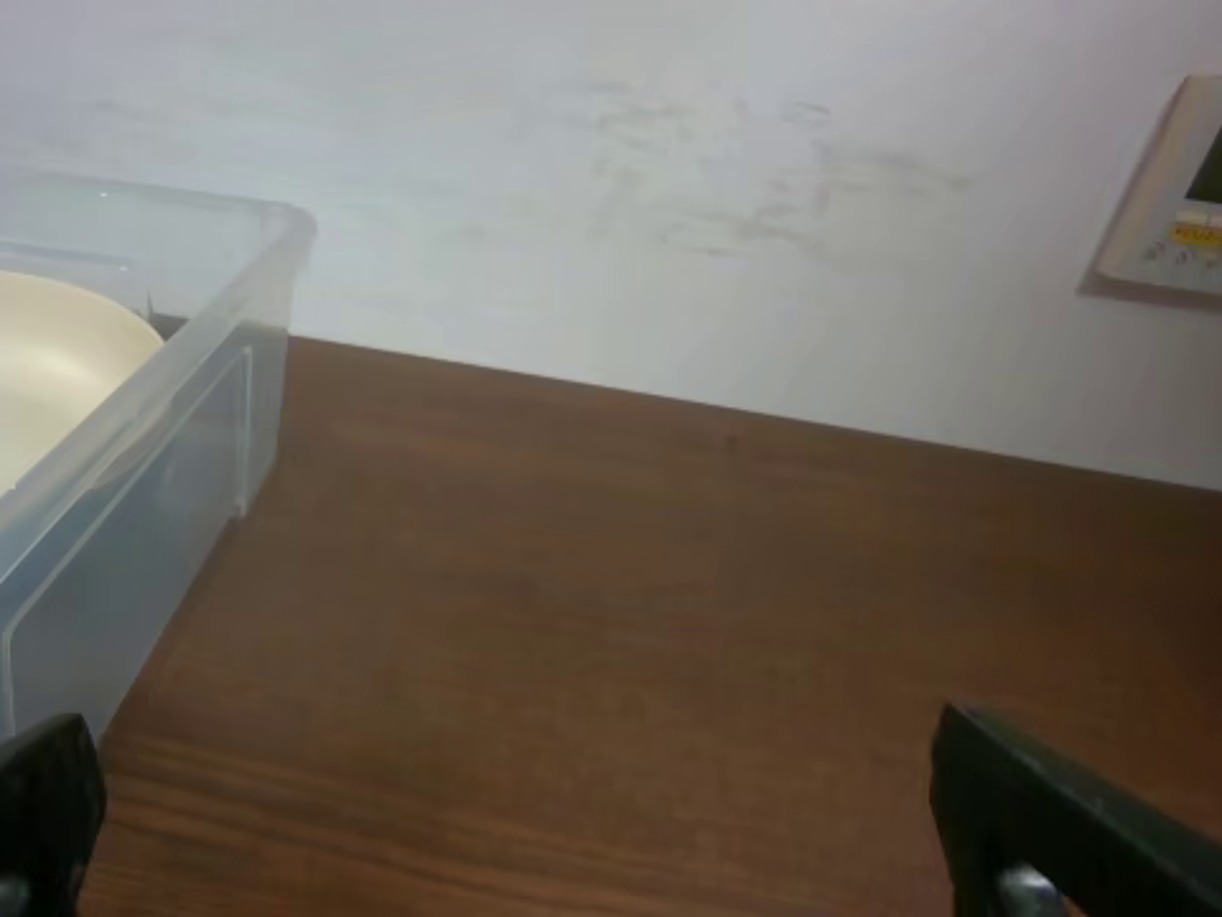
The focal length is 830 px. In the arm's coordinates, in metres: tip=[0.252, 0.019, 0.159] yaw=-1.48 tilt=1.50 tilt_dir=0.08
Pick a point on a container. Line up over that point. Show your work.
Container: pixel (14, 635)
Going straight down, the gripper lands: below the image
Error right in the image ≈ -0.109 m
Error up in the image ≈ 0.088 m
Image right, in the arm's axes = (cos(yaw), sin(yaw)) = (cos(-1.48), sin(-1.48)) = (0.091, -0.996)
Image up, in the arm's axes = (-sin(yaw), cos(yaw)) = (0.996, 0.091)
Move = error right × image right + error up × image up = -0.109 × (0.091, -0.996) + 0.088 × (0.996, 0.091) = (0.078, 0.117) m
Target = tip + move = (0.252, 0.019) + (0.078, 0.117) = (0.330, 0.136) m
Length of the move = √(0.078² + 0.117²) = 0.141 m
Lined up to begin with (within 0.02 m)? 0.141 ≥ 0.02, so no
